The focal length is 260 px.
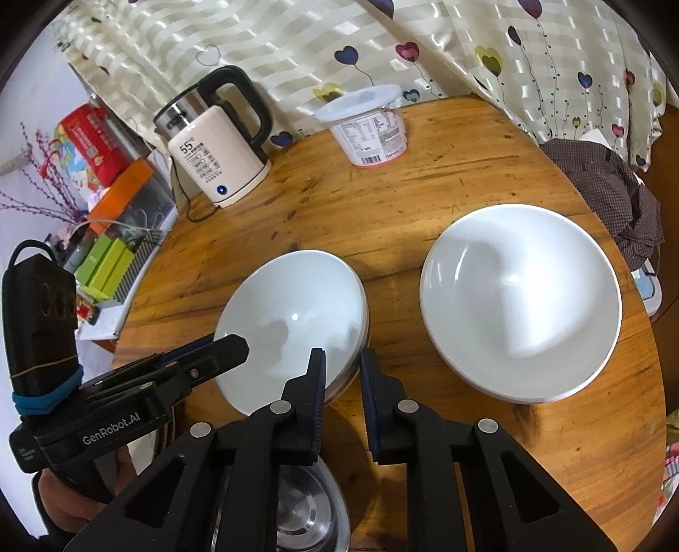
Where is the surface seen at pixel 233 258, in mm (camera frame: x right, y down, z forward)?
(-144, -41, 335)

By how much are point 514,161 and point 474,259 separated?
0.668 feet

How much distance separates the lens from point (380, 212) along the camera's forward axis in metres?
0.26

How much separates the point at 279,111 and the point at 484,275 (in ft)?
1.67

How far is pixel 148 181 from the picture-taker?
60.6cm

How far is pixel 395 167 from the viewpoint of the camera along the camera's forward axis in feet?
0.99

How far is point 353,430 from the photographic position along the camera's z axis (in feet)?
0.52

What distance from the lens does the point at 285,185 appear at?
39.4cm

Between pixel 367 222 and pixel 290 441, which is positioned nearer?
pixel 290 441

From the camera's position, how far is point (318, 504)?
0.13 metres

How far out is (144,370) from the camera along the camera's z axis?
14.3 cm

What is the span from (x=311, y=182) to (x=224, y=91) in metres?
0.27

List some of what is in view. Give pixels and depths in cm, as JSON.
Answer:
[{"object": "wide white bowl", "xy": [520, 297], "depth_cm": 13.2}]

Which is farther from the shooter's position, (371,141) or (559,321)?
(371,141)

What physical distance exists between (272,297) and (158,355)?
0.10m

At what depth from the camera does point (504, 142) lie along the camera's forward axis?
252 millimetres

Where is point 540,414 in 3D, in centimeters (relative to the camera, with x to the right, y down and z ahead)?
(12.3, 7.7, 11.0)

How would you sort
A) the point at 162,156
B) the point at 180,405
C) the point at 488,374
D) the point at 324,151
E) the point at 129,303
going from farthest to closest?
the point at 162,156
the point at 129,303
the point at 324,151
the point at 180,405
the point at 488,374
